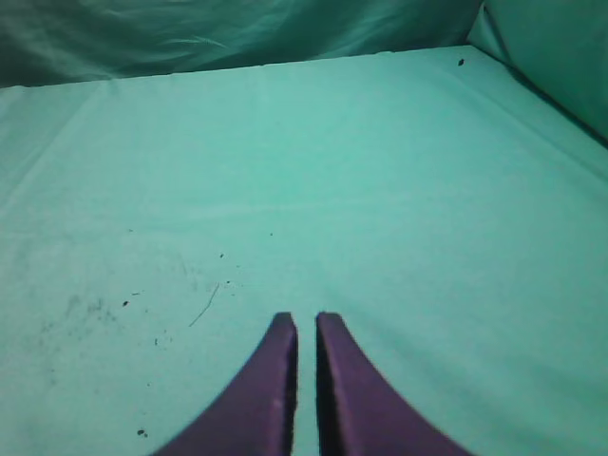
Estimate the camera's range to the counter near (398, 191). Approx. 38.8 centimeters.
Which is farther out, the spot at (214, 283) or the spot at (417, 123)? The spot at (417, 123).
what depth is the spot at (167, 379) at Approx. 26.2 centimeters.
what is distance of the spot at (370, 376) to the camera Approx. 8.6 centimeters.
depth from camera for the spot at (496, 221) Approx. 34.7 centimeters.
